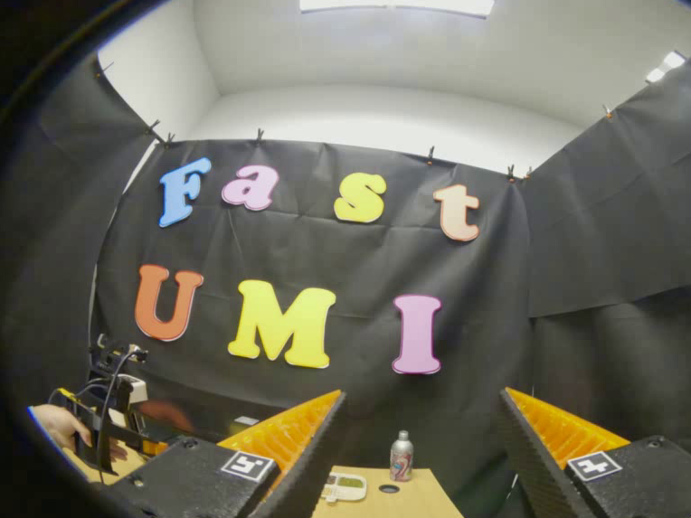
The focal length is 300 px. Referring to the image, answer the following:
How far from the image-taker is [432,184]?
115.2 centimetres

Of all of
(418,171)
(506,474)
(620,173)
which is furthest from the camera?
(418,171)

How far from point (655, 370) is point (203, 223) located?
60.19 inches

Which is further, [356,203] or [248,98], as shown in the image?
[248,98]

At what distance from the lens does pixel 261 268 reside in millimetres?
1018

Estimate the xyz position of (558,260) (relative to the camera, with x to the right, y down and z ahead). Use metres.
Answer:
(0.707, -0.006, 0.783)

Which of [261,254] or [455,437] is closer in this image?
[455,437]

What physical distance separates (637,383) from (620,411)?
99 millimetres

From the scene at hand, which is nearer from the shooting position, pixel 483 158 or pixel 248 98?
pixel 483 158

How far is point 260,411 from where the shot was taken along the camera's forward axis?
0.818 m

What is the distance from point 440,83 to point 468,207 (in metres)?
1.809

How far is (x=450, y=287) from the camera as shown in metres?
0.953

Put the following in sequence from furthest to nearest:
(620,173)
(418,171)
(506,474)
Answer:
(418,171), (506,474), (620,173)

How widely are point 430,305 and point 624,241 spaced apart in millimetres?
666

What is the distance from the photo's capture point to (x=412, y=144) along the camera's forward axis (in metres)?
1.268

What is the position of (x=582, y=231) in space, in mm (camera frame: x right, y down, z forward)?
(730, -118, 687)

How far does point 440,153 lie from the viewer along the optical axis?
124.5cm

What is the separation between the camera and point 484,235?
3.359ft

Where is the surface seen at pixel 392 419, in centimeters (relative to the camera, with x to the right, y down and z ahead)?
(12.2, 58.9, 80.4)

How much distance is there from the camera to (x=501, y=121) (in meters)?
1.925

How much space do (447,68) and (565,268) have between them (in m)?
2.193

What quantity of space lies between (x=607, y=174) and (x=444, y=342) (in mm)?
850

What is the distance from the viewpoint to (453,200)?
1.104 metres
